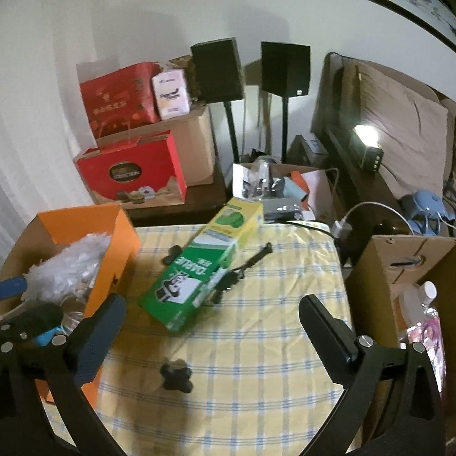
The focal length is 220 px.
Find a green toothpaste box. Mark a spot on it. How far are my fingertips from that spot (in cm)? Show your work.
Where the fingertips would meet: pixel (215, 291), depth ≈ 12.9 cm
Green toothpaste box: pixel (191, 277), depth ≈ 26.3 cm
Ahead = object depth - fingertip depth = 26.3 - 12.9 = 13.4 cm
Right of the fingertips ≈ -2.8 cm
Down from the fingertips ≈ 2.0 cm
Straight-line distance = √(ahead² + right² + down²) = √(13.4² + (-2.8)² + 2.0²) = 13.8 cm
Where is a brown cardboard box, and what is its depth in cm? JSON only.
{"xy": [191, 130], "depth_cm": 61.9}
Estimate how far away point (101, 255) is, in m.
0.318
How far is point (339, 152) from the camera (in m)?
0.608
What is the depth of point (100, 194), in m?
0.672
